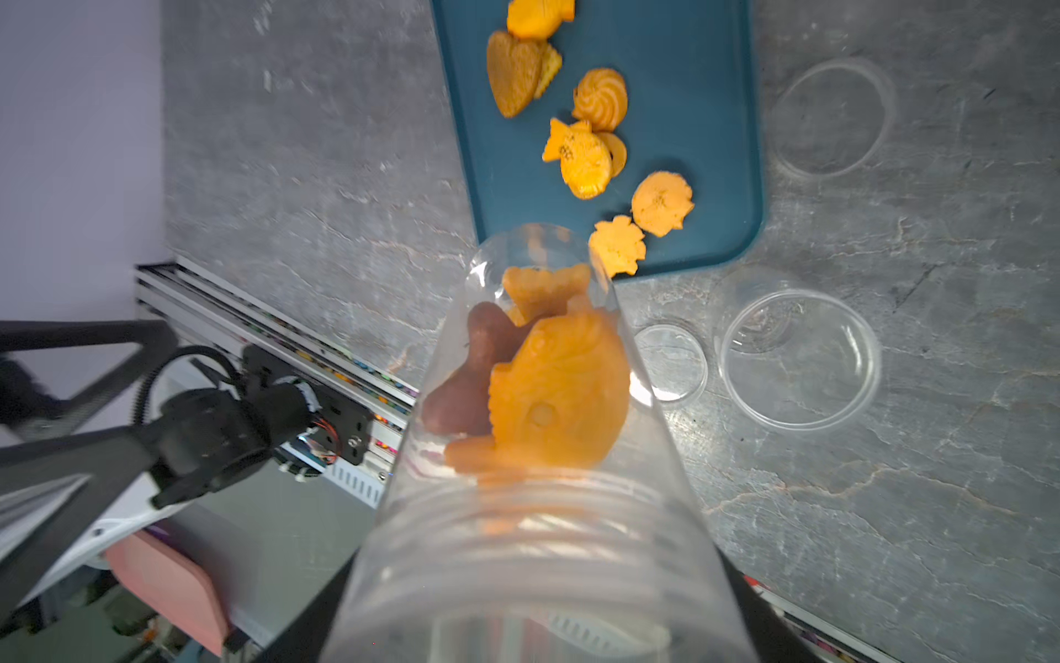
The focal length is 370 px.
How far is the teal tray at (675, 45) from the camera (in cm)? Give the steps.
True size: about 23.1 cm
Opposite edges: (457, 138), (759, 138)
Apparent size = 759 - 457 = 302 px
Distance from the camera = focal length * true size / apparent size = 370 * 23.1 / 302 = 28.3 cm
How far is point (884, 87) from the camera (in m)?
0.231
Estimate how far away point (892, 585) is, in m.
0.288
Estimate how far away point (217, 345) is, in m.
0.494
